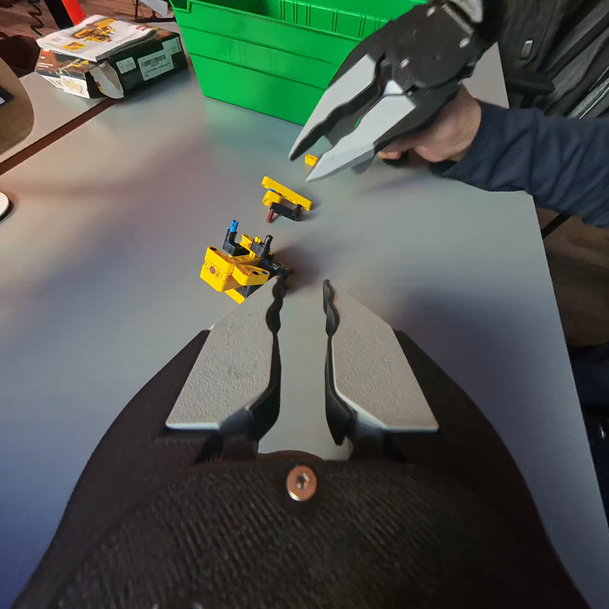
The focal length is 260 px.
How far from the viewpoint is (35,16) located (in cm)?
234.7

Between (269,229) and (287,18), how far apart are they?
43.3 cm

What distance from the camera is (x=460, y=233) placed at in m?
0.273

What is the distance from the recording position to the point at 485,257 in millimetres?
257

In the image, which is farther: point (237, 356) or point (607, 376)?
point (607, 376)

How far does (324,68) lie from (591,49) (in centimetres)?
91.6

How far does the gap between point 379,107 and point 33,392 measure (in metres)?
0.335

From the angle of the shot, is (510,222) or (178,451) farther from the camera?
(510,222)

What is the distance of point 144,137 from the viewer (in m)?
0.332

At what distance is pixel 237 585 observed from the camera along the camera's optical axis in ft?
0.126

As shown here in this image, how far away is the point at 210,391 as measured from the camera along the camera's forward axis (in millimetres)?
72

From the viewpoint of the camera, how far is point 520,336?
0.213m

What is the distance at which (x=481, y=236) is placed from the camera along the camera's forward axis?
0.891ft

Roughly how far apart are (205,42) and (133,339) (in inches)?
15.33

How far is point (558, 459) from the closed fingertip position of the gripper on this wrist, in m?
0.205

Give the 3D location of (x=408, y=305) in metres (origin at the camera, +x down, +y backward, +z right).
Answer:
(0.001, -0.223, 0.090)

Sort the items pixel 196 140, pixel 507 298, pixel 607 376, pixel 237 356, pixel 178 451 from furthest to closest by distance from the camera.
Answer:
pixel 196 140 > pixel 607 376 > pixel 507 298 > pixel 237 356 > pixel 178 451

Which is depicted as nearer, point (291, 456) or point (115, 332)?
point (291, 456)

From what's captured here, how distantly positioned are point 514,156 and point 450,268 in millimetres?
163

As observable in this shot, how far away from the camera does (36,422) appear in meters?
0.163

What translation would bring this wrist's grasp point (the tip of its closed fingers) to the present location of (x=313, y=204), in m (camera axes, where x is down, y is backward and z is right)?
(-0.097, -0.133, 0.011)

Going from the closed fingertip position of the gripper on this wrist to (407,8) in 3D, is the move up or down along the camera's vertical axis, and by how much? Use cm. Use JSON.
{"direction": "up", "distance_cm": 41.0}

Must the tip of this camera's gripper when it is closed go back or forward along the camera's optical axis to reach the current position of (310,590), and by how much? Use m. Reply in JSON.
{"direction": "back", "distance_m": 0.114}

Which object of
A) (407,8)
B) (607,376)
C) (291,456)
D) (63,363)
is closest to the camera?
(291,456)

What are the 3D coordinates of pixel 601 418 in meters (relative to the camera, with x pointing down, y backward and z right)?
(0.106, -0.237, 0.276)

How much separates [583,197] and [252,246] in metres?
0.374

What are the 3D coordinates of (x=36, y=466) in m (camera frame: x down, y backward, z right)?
(0.096, -0.152, -0.159)
